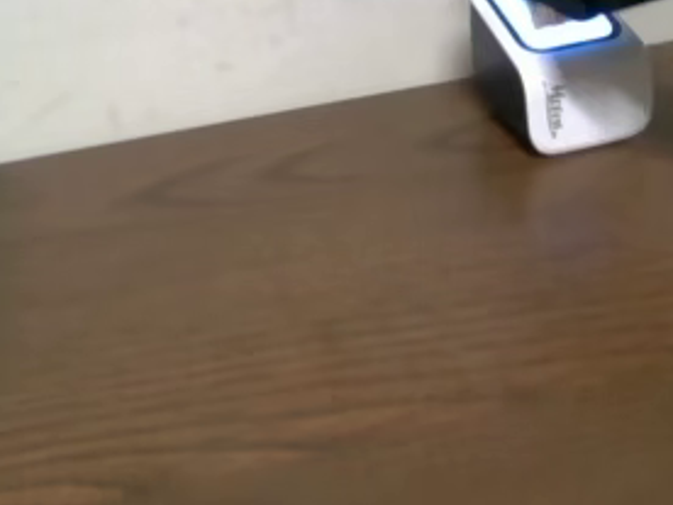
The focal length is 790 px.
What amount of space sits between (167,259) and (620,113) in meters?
0.303

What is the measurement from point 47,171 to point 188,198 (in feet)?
0.448

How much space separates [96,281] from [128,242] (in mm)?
41

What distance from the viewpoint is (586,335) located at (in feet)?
1.231

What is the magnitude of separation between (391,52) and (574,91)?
0.177 meters

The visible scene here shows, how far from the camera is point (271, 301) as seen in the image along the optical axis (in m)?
0.428

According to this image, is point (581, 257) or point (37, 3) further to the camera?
point (37, 3)

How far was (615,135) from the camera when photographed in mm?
516

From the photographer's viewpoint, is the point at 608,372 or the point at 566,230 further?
the point at 566,230

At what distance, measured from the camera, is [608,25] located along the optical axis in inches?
19.96

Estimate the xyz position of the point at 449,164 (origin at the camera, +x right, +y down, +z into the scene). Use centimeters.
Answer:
(7.6, -5.9, 52.7)

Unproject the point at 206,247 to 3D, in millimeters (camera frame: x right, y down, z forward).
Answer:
(-79, -3, 481)

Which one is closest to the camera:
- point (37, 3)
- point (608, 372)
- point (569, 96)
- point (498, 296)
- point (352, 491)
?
point (352, 491)

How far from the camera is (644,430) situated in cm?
32.4

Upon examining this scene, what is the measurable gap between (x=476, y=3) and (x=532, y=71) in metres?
0.079

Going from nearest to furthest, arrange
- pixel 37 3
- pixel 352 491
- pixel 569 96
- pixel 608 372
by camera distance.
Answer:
pixel 352 491, pixel 608 372, pixel 569 96, pixel 37 3

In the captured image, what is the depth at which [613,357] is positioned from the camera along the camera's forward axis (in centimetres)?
36.1

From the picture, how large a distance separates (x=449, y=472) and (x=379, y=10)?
39.6cm

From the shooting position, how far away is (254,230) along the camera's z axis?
0.490m

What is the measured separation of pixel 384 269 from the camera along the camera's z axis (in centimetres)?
43.9

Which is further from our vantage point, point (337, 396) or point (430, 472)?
point (337, 396)

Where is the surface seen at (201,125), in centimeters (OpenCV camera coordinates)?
(-10.8, -10.2, 62.9)

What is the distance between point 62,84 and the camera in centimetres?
59.2
